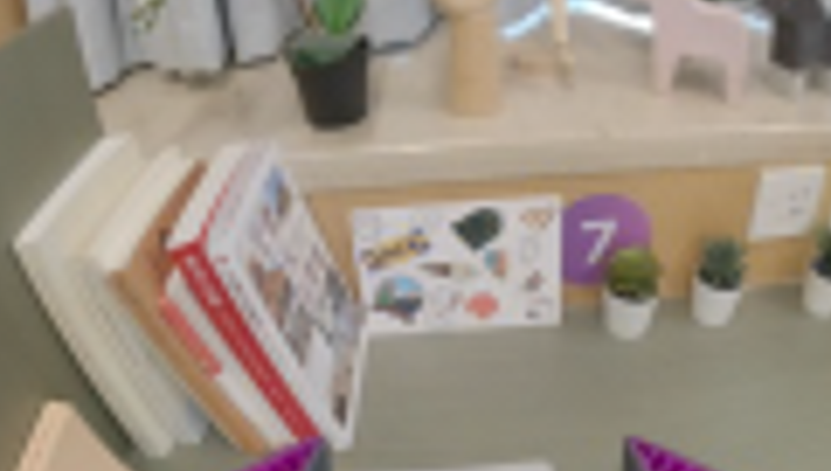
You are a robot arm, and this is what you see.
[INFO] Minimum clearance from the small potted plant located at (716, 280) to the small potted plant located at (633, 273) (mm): 46 millimeters
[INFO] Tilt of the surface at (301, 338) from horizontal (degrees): 77 deg
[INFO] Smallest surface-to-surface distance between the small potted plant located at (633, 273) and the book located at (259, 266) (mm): 252 millimeters
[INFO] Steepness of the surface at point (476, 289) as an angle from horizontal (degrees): 79 deg
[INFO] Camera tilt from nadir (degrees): 55 deg
